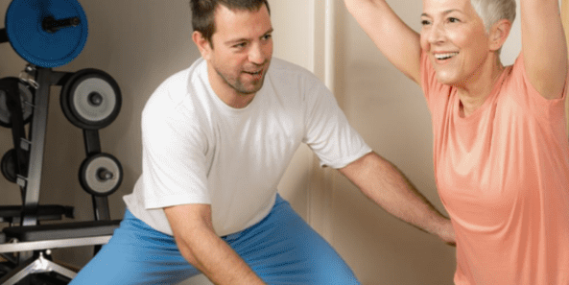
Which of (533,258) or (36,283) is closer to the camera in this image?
(533,258)

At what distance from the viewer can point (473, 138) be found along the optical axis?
5.30 feet

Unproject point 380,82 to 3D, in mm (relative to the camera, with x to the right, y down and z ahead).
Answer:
(313, -196, 2736)

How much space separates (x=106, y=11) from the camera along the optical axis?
17.5 feet

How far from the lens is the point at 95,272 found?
7.20 ft

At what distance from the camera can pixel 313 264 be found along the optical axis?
224cm

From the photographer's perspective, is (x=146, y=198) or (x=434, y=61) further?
(x=146, y=198)

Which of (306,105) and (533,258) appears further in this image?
(306,105)

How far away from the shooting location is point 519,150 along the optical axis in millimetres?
1532

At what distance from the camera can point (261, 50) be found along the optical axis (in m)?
2.11

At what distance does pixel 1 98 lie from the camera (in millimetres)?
5451

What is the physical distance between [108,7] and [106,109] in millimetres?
945

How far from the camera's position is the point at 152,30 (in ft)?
15.7

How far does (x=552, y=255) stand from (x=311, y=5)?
4.18 ft

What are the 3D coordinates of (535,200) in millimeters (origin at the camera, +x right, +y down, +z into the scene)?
(467, 106, 1526)

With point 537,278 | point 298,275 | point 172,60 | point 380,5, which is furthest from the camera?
point 172,60

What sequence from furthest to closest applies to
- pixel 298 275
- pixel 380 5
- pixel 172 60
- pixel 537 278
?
pixel 172 60 → pixel 298 275 → pixel 380 5 → pixel 537 278

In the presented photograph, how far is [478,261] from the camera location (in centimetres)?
163

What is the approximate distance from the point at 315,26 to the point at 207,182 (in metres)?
0.70

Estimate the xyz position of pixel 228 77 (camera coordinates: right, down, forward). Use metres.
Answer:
(-0.14, -0.16, 2.12)

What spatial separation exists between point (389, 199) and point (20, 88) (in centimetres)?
319

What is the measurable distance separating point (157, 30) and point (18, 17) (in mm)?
711

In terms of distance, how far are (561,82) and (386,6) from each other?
1.75 ft
